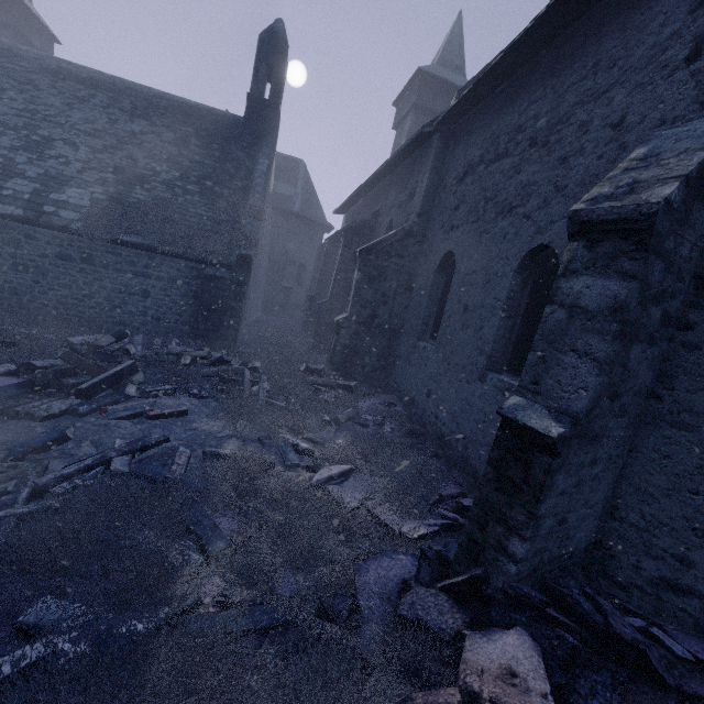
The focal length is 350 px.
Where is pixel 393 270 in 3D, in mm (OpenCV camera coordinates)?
(1078, -2141, 9195)

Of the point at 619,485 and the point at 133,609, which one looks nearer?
the point at 133,609

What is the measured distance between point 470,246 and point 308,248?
850 inches

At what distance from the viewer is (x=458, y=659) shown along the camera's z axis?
274 centimetres

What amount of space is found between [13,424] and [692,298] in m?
8.35

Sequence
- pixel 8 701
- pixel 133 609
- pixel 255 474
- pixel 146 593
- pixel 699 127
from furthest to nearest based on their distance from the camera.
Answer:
pixel 255 474
pixel 699 127
pixel 146 593
pixel 133 609
pixel 8 701

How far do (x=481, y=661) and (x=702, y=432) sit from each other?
2.86 meters

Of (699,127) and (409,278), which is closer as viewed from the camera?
(699,127)

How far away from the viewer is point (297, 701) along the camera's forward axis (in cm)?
228

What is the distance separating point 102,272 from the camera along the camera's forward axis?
10.0 m

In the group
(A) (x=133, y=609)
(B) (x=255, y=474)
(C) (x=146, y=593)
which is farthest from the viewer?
(B) (x=255, y=474)

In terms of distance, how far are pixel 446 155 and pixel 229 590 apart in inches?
379

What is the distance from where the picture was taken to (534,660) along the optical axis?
8.30 feet

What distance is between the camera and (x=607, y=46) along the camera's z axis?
14.6 ft

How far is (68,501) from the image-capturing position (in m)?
3.44

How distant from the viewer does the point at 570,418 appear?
2.93 m

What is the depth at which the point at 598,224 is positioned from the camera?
294cm

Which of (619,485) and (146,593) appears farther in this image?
(619,485)

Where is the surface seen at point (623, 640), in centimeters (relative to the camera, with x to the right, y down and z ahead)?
(212, 226, 275)

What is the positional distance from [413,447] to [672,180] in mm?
5268

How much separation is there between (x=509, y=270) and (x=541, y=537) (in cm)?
388

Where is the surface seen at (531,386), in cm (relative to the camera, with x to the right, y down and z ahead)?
(167, 32, 326)

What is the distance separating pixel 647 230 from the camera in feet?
8.73
